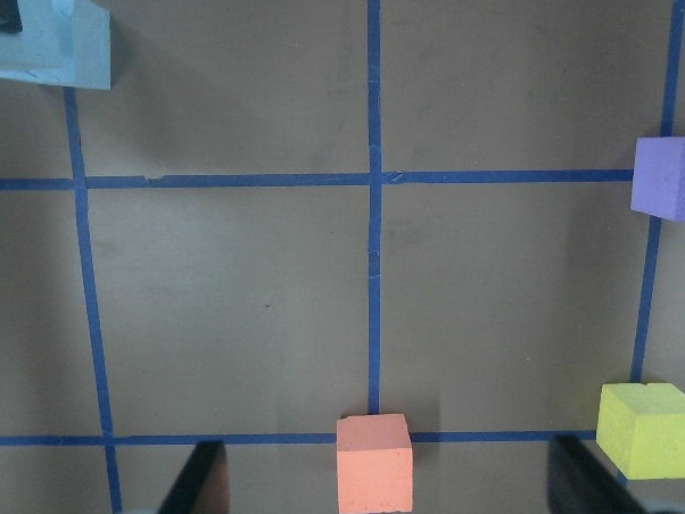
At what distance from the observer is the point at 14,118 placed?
1.406 feet

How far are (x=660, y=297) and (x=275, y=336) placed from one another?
33.8 cm

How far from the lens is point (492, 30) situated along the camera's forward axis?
0.412 metres

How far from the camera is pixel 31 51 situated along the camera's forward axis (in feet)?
1.093

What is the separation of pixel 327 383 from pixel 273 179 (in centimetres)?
18.8

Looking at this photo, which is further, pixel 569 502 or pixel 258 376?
pixel 258 376

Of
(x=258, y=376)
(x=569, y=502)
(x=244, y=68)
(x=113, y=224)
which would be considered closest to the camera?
(x=569, y=502)

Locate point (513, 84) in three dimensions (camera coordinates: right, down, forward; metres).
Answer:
(0.136, -0.137, 0.420)

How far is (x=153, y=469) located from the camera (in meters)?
0.497

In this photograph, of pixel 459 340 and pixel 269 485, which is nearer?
pixel 459 340

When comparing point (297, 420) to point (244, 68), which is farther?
point (297, 420)

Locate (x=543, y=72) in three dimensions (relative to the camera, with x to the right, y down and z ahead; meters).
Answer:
(0.159, -0.146, 0.418)

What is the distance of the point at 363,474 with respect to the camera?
429mm

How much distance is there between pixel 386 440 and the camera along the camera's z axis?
0.437m

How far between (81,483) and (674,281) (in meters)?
0.571

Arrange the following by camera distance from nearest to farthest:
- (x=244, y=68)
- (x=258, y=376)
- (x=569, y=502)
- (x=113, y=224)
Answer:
(x=569, y=502) → (x=244, y=68) → (x=113, y=224) → (x=258, y=376)

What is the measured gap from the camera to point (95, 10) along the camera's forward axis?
386mm

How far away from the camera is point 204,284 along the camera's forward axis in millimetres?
457

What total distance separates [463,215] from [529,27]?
0.154 meters

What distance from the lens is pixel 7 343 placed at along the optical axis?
0.470m

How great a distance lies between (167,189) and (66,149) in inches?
3.43

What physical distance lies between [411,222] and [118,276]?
0.836 ft

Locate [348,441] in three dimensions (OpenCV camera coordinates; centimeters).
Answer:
(0.5, 15.4, 44.1)
